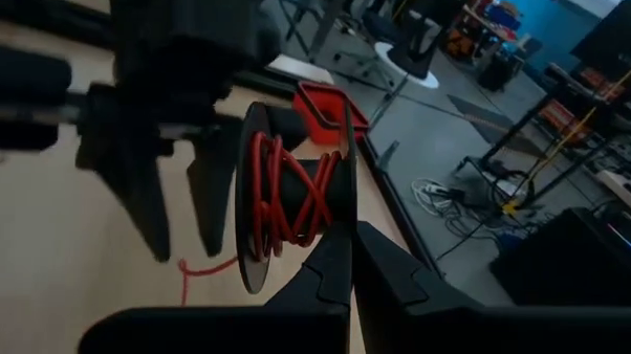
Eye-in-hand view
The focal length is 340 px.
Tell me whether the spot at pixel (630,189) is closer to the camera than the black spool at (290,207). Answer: Nope.
